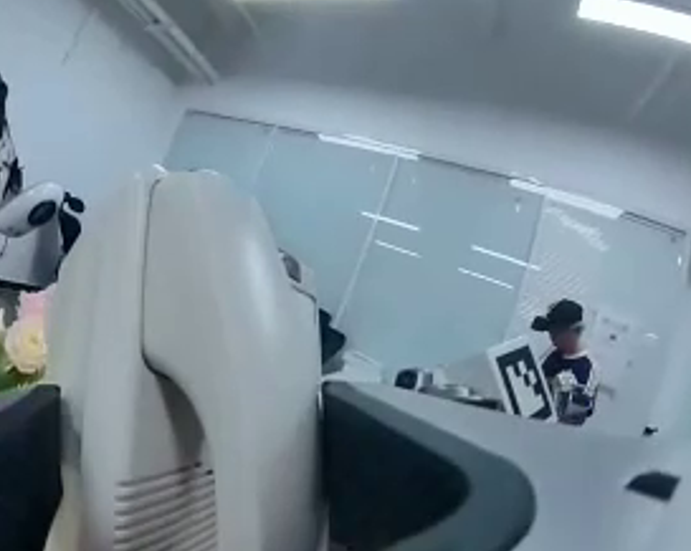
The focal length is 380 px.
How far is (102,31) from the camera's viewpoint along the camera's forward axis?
2.474 m

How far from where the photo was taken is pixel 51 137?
7.899 ft

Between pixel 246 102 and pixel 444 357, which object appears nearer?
pixel 444 357

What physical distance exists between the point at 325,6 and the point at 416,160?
6.312 ft

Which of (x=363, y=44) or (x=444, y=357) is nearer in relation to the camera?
(x=444, y=357)

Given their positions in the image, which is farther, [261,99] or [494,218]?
[261,99]

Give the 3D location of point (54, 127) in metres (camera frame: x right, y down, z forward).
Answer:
(-2.368, -1.223, 2.390)

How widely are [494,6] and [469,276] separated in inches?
87.53

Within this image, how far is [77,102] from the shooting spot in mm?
2511

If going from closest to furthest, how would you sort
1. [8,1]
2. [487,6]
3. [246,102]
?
[8,1] → [487,6] → [246,102]

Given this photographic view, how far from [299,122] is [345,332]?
1880 mm

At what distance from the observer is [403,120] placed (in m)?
3.188

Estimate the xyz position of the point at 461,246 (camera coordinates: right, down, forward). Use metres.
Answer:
(0.853, -0.198, 2.956)

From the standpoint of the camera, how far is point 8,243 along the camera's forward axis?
7.934 ft

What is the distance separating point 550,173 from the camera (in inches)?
115.46

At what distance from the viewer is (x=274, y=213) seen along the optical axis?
127.52 inches

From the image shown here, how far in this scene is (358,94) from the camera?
3.292m

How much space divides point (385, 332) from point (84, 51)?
3.430 m

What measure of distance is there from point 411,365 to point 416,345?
145 mm

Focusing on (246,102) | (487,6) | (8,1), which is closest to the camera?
(8,1)

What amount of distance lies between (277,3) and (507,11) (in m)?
2.290

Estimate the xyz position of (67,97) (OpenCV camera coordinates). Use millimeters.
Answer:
(-2270, -1508, 2397)

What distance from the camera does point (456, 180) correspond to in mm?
3033
